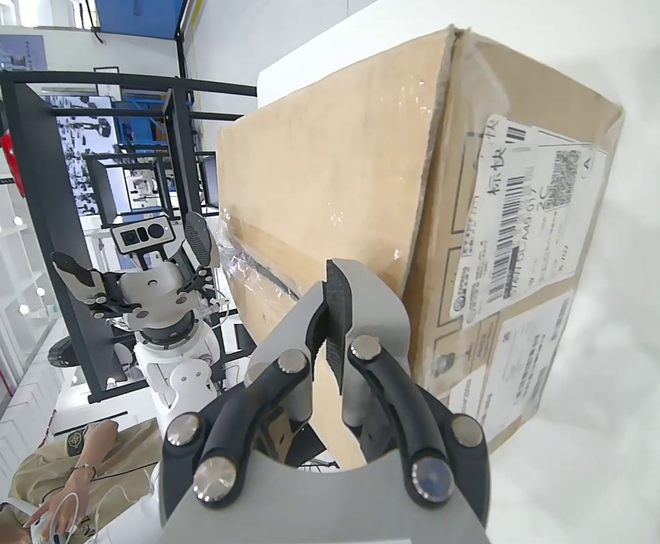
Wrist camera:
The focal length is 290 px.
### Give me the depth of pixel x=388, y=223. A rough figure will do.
11 cm from the camera.

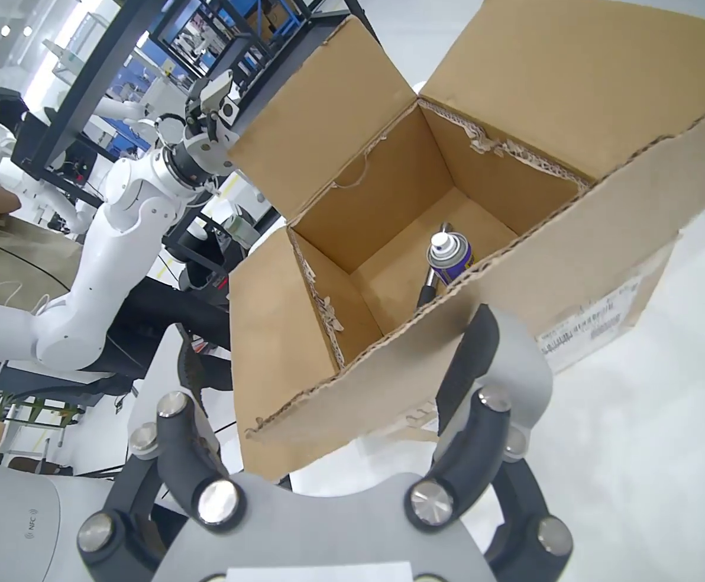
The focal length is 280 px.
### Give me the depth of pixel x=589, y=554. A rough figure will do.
23 cm from the camera.

